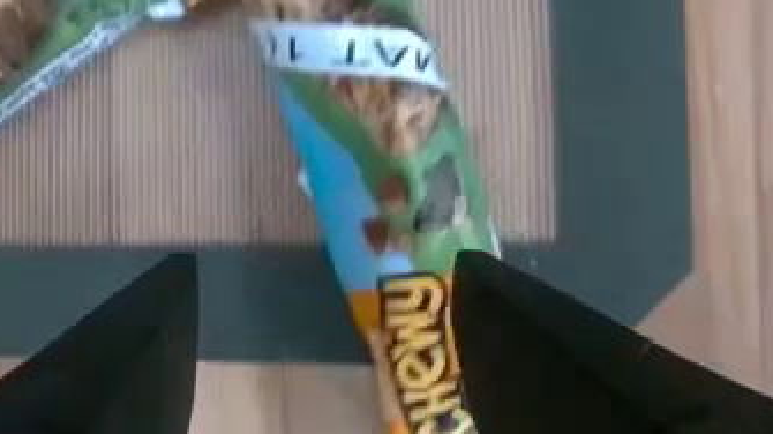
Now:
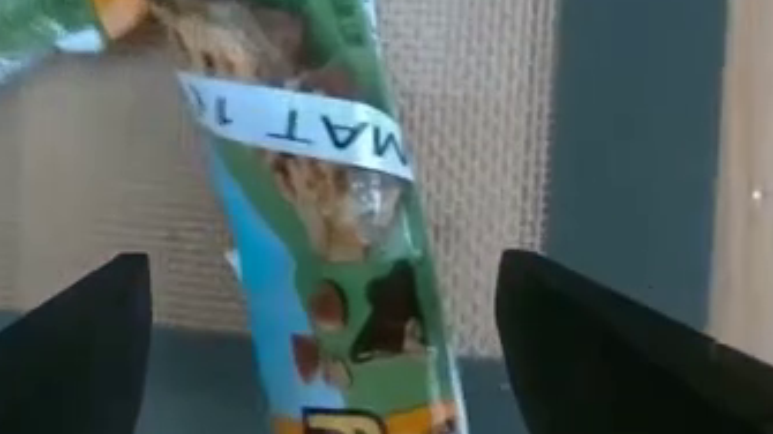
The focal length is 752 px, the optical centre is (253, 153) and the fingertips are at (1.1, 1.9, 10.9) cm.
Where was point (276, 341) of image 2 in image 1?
[348, 230]
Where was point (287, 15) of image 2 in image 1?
out of view
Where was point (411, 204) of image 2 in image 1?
[450, 107]
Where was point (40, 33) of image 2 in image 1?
[133, 4]
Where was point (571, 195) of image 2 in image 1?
[572, 101]
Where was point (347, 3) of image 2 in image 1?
out of view
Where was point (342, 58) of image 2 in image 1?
out of view
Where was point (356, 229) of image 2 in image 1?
[409, 129]
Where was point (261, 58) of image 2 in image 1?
[323, 2]
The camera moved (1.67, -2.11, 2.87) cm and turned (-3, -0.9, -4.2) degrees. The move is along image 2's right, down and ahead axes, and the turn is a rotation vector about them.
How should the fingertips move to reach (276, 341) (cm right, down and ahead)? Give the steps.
Match in image 1: (348, 230)
Lens distortion: small
Corrected for the turn = (348, 230) rotated by (3, 0.9, 4.2) degrees = (355, 198)
Shift in y = 198 − 341 = -143 px
Pixels from centre = 198 − 153 = 45 px
Depth = (focal length × move down − pixels from centre × move ahead) ÷ shift = (752 × (-2.11) − 45 × 2.87) ÷ (-143) = (-1586.72 − 129.15) ÷ (-143) = -1715.87 ÷ (-143) = 12.0 cm
Right of the camera = (x − centre x) × depth ÷ focal length = (276 − 253) × 12.0 ÷ 752 = 0.4 cm
Down from the camera = (y − centre y) × depth ÷ focal length = (341 − 153) × 12.0 ÷ 752 = 3.0 cm
From the fingertips = (right, down, depth) − fingertips = (0.4, 3.0, 12.0) − (1.1, 1.9, 10.9) = (-0.7, 1.1, 1.1) cm
If I closed now, would that point be between the fingertips? maybe
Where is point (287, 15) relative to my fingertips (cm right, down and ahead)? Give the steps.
Match in image 1: out of view, so can't triangulate
Depth by eye ≈ 11.7 cm
Right of the camera = (x − centre x) × depth ÷ focal length = (287 − 253) × 11.7 ÷ 752 = 0.5 cm
Down from the camera = (y − centre y) × depth ÷ focal length = (15 − 153) × 11.7 ÷ 752 = -2.1 cm
From the fingertips = (right, down, depth) − fingertips = (0.5, -2.1, 11.7) − (1.1, 1.9, 10.9) = (-0.6, -4.0, 0.8) cm
If I closed now, would that point be between the fingertips? no
